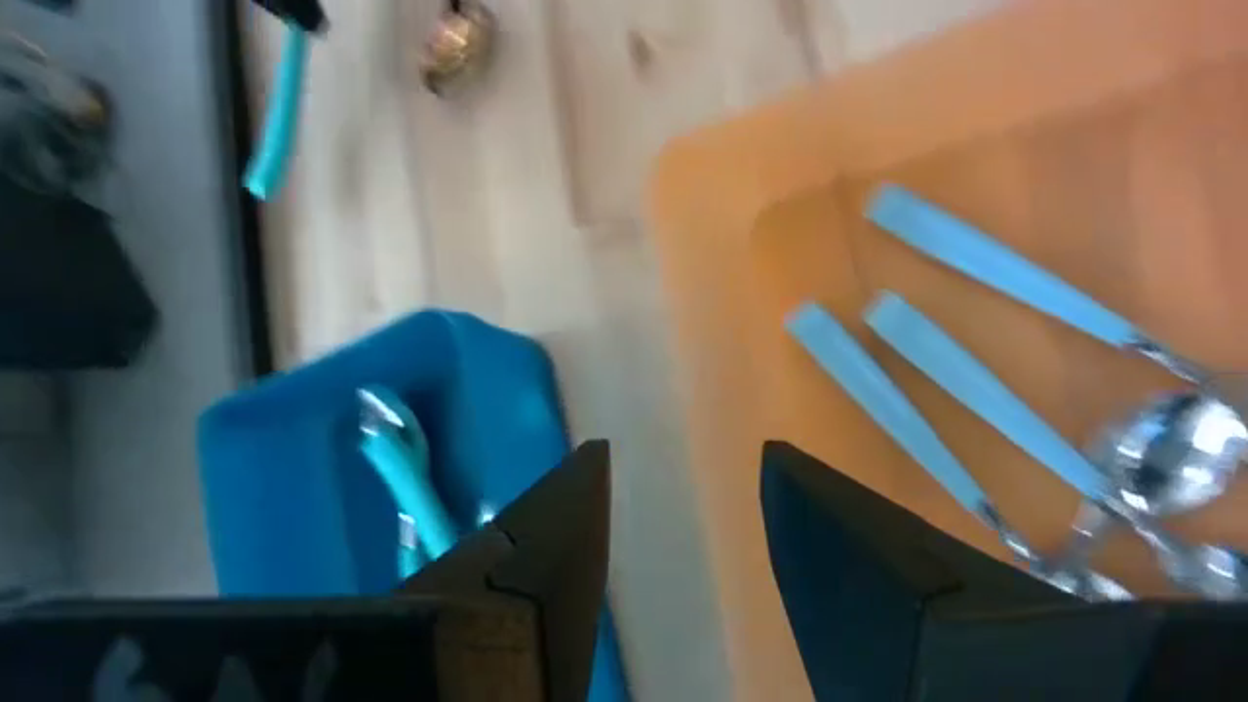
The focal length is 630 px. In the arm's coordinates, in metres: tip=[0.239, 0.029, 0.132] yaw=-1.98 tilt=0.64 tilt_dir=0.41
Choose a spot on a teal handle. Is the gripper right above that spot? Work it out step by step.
Teal handle: pixel (899, 322)
Going straight down, the gripper lands at: (842, 431)
Gap right in the image ≈ 0.023 m
Gap up in the image ≈ 0.038 m
Image right, in the arm's axes = (cos(yaw), sin(yaw)) = (cos(-1.98), sin(-1.98)) = (-0.398, -0.917)
Image up, in the arm's axes = (-sin(yaw), cos(yaw)) = (0.917, -0.398)
Move = gap right · image right + gap up · image up = 0.023 · (-0.398, -0.917) + 0.038 · (0.917, -0.398) = (0.026, -0.036) m
Target = tip + move = (0.239, 0.029) + (0.026, -0.036) = (0.265, -0.007) m
Length of the move = √(0.026² + (-0.036)²) = 0.044 m
Lined up (within 0.02 m)? 0.044 ≥ 0.02, so no
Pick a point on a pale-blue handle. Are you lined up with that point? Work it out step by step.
Pale-blue handle: pixel (907, 217)
Going straight down, the gripper lands at: (842, 431)
Gap right in the image ≈ 0.026 m
Gap up in the image ≈ 0.075 m
Image right, in the arm's axes = (cos(yaw), sin(yaw)) = (cos(-1.98), sin(-1.98)) = (-0.398, -0.917)
Image up, in the arm's axes = (-sin(yaw), cos(yaw)) = (0.917, -0.398)
Move = gap right · image right + gap up · image up = 0.026 · (-0.398, -0.917) + 0.075 · (0.917, -0.398) = (0.058, -0.054) m
Target = tip + move = (0.239, 0.029) + (0.058, -0.054) = (0.297, -0.025) m
Length of the move = √(0.058² + (-0.054)²) = 0.079 m
Lined up (within 0.02 m)? 0.079 ≥ 0.02, so no
